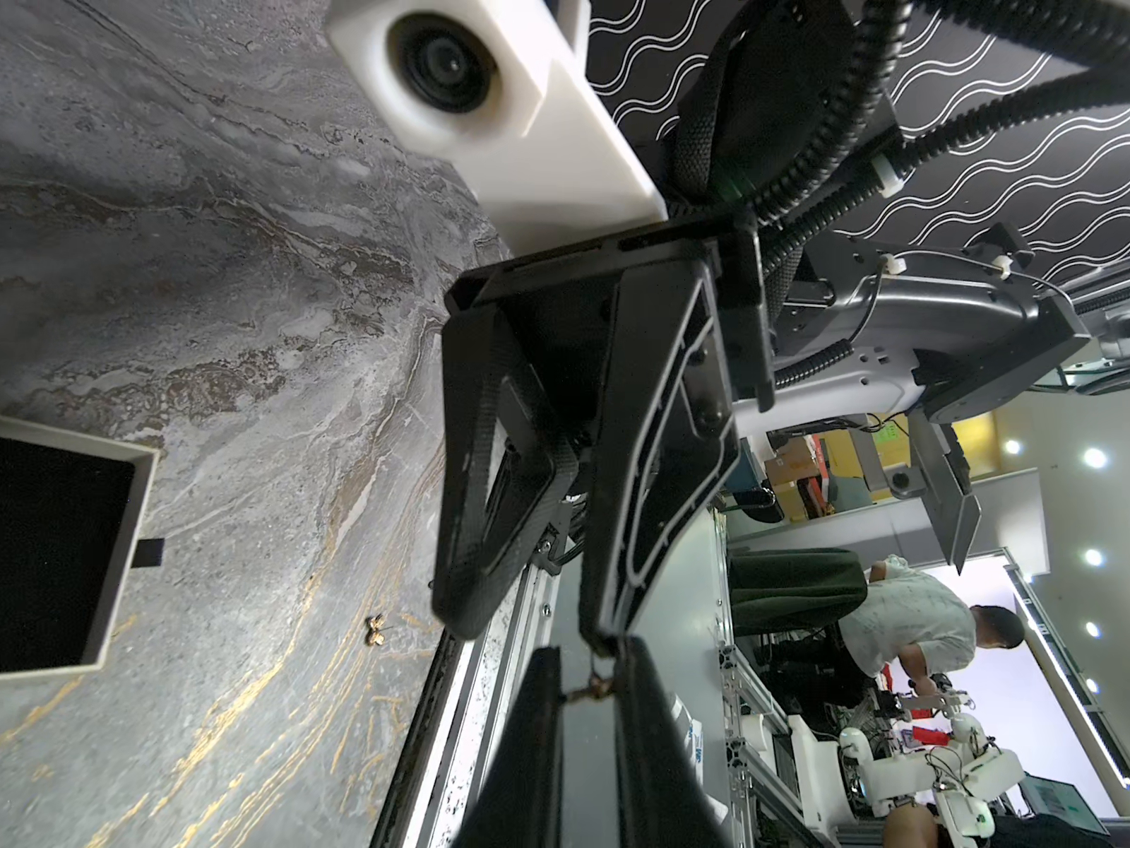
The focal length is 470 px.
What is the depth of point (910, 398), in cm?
36.1
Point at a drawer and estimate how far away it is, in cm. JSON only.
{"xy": [134, 507], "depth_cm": 18.4}
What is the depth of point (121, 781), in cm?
17.6
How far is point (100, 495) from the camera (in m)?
0.184
